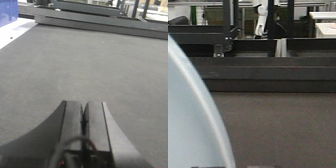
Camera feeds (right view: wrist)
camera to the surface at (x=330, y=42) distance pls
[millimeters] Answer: Estimated at 1658 millimeters.
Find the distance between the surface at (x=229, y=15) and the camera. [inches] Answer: It's roughly 62.8 inches from the lens.
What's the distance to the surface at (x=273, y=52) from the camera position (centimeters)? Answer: Close to 169.0 centimeters.
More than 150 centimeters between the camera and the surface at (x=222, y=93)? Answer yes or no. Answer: No
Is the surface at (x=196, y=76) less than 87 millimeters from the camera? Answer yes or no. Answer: No
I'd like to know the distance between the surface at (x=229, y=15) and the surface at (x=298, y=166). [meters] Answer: Roughly 1.055 meters.
